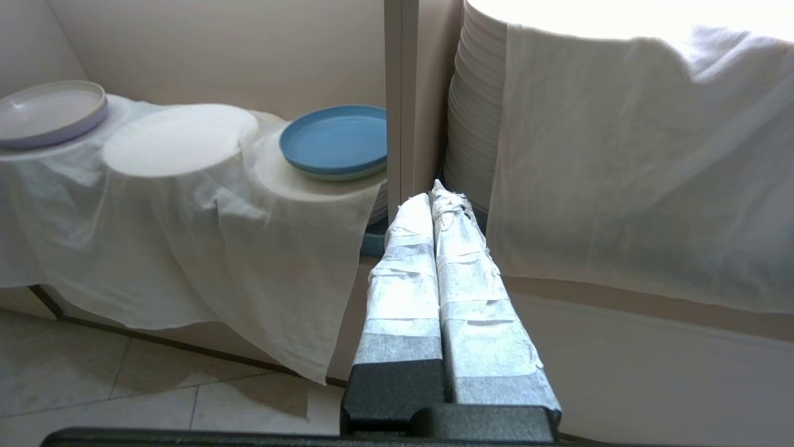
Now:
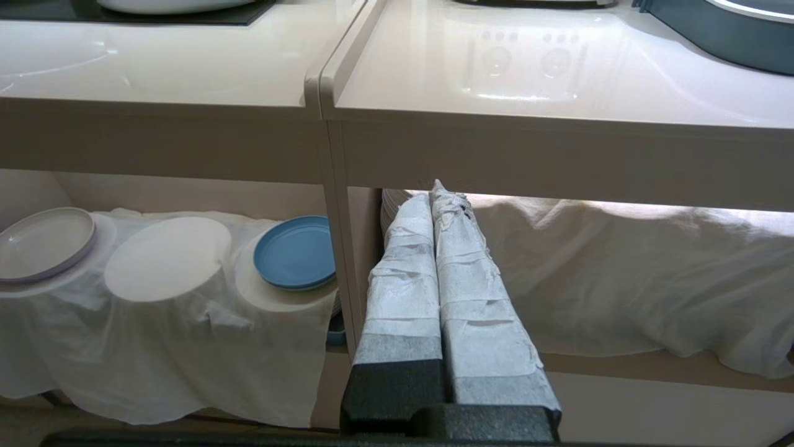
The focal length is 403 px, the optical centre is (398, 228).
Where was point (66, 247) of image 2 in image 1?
[70, 118]
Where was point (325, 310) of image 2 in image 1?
[364, 204]
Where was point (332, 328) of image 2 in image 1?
[371, 230]
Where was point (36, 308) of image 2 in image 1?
[23, 175]
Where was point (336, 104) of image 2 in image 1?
out of view
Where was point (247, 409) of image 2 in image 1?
[256, 335]
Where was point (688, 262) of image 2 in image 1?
out of view
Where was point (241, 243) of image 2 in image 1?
[269, 131]
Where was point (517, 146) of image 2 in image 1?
out of view
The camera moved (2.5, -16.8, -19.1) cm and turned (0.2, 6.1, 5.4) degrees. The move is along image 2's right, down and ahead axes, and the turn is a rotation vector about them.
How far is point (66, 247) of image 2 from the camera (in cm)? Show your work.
Match in image 1: (70, 118)
Lens distortion: small
With the camera's turn undone = (70, 118) rotated by (-0.2, -6.1, -5.4) degrees = (-18, 145)
Shift in y = 145 − 247 = -102 px
Pixels from centre = 145 − 228 = -83 px
Depth = (focal length × move down − pixels from centre × move ahead) / shift = (403 × (-16.8) − (-83) × (-19.1)) / (-102) = (-6770.4 − 1585.3) / (-102) = -8355.7 / (-102) = 81.9 cm
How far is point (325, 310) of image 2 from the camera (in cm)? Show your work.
Match in image 1: (364, 204)
Lens distortion: small
With the camera's turn undone = (364, 204) rotated by (-0.2, -6.1, -5.4) degrees = (318, 210)
Shift in y = 210 − 310 = -100 px
Pixels from centre = 210 − 228 = -18 px
Depth = (focal length × move down − pixels from centre × move ahead) / shift = (403 × (-16.8) − (-18) × (-19.1)) / (-100) = (-6770.4 − 343.8) / (-100) = -7114.2 / (-100) = 71.1 cm
